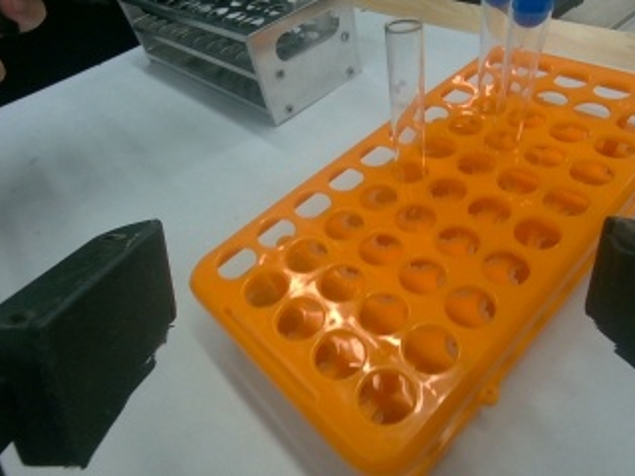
Query: What is the distance between the camera and point <298, 78>? No need to be exact. Don't use digits.
Result: Fourteen inches.
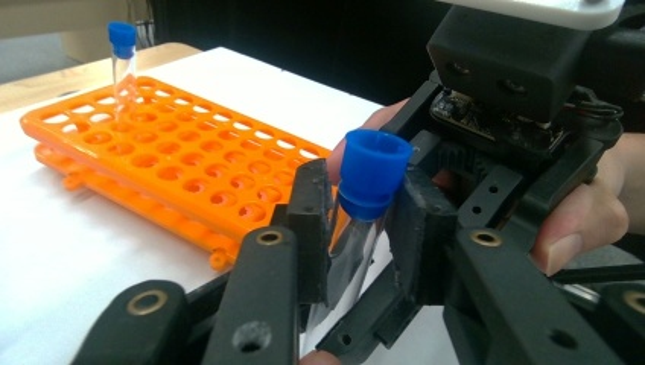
Query: What is the distance between the camera and point <437, 111>? No need to be exact. Don't use digits.
Result: Five inches.
